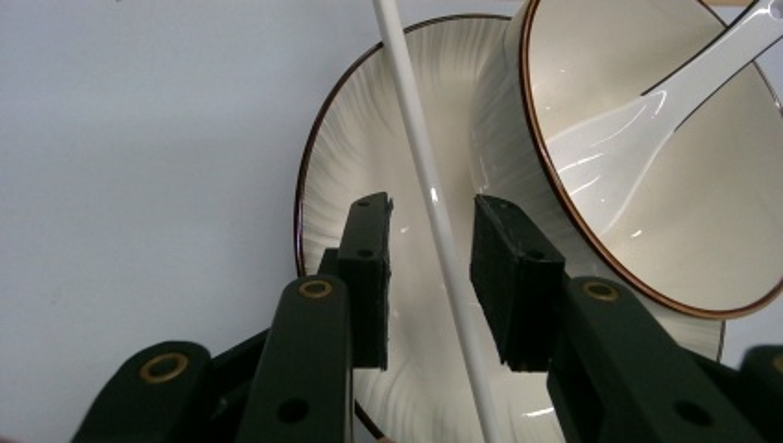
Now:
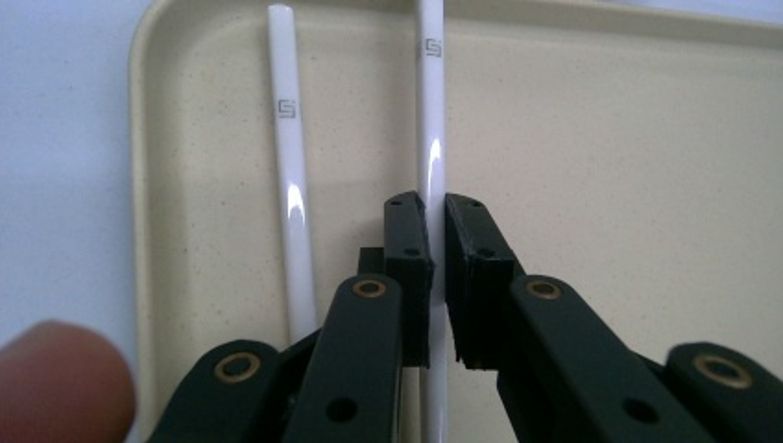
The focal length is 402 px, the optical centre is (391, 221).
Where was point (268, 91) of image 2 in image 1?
out of view
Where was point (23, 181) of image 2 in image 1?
out of view
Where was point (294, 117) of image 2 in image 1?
out of view
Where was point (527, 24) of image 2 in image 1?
out of view
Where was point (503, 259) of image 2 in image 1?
on the gripper
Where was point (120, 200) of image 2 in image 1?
out of view
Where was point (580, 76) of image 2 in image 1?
out of view
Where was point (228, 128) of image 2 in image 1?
out of view
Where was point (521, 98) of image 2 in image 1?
out of view
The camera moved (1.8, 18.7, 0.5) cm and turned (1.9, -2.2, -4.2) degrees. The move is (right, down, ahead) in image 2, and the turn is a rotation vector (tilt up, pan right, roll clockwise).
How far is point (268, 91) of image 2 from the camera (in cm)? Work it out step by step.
Same point in image 1: out of view, so can't triangulate
Depth ≈ 11.0 cm
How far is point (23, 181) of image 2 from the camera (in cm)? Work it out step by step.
Same point in image 1: out of view, so can't triangulate
Depth ≈ 9.2 cm
